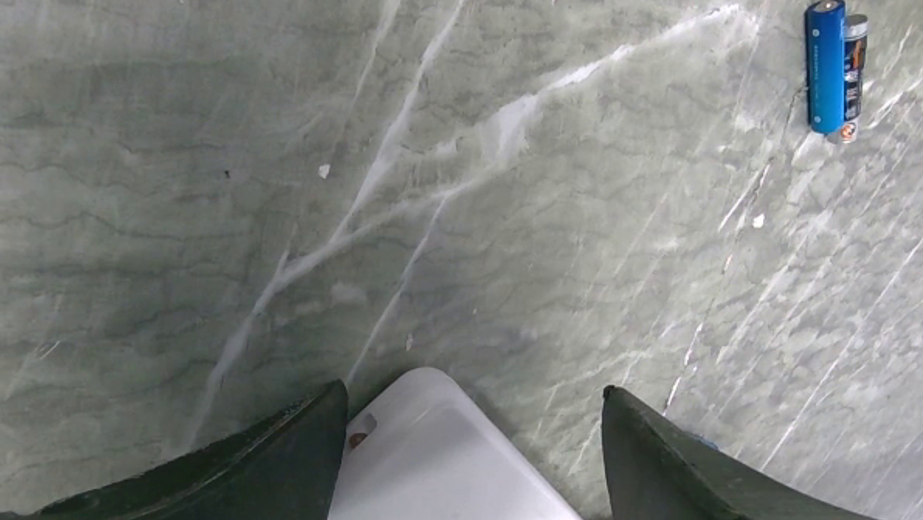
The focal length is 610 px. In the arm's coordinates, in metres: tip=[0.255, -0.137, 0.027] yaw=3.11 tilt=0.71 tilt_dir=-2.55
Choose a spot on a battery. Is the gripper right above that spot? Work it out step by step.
Battery: pixel (826, 17)
Going straight down, the gripper lands at: (447, 377)
Error right in the picture ≈ 0.137 m
Error up in the picture ≈ 0.082 m
Picture right, in the arm's axes = (cos(yaw), sin(yaw)) = (cos(3.11), sin(3.11)) = (-1.000, 0.032)
Picture up, in the arm's axes = (-sin(yaw), cos(yaw)) = (-0.032, -1.000)
Move = error right × picture right + error up × picture up = 0.137 × (-1.000, 0.032) + 0.082 × (-0.032, -1.000) = (-0.140, -0.078) m
Goal = tip + move = (0.255, -0.137) + (-0.140, -0.078) = (0.115, -0.215) m
Distance to move = √((-0.140)² + (-0.078)²) = 0.160 m
Lined up (within 0.02 m)? 0.160 ≥ 0.02, so no
